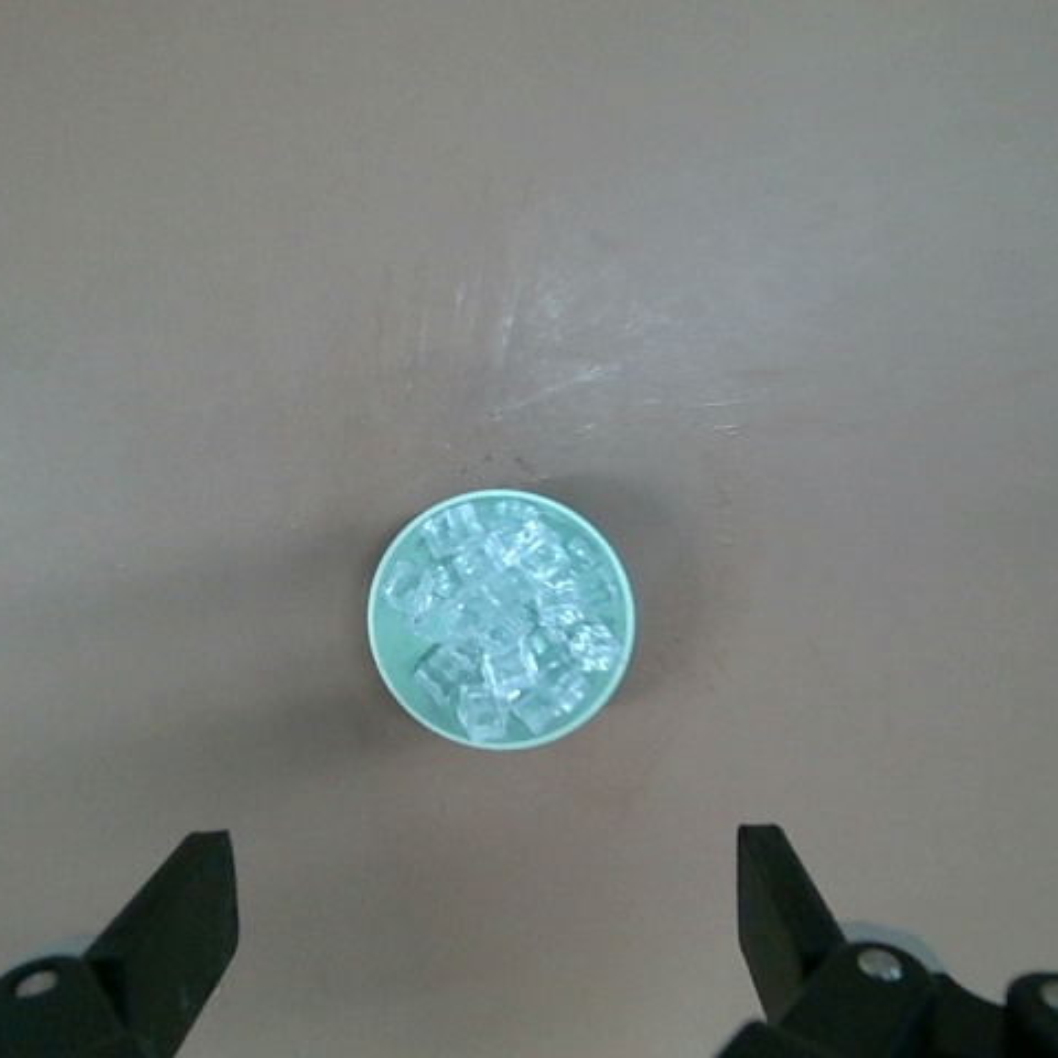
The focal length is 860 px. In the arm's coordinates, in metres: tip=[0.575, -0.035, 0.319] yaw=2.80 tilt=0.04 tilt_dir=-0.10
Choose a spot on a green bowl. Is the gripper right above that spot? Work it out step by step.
Green bowl: at (397, 649)
Spot straight below the gripper: (535, 581)
Gap right in the picture ~ -0.070 m
Gap up in the picture ~ -0.035 m
Picture right, in the arm's axes = (cos(yaw), sin(yaw)) = (cos(2.80), sin(2.80)) = (-0.942, 0.335)
Picture up, in the arm's axes = (-sin(yaw), cos(yaw)) = (-0.335, -0.942)
Move = gap right * picture right + gap up * picture up = -0.070 * (-0.942, 0.335) + (-0.035) * (-0.335, -0.942) = (0.078, 0.010) m
Target = tip + move = (0.575, -0.035) + (0.078, 0.010) = (0.653, -0.025) m
Length of the move = sqrt(0.078**2 + 0.010**2) = 0.079 m
Lined up (within 0.02 m)? 0.079 >= 0.02, so no
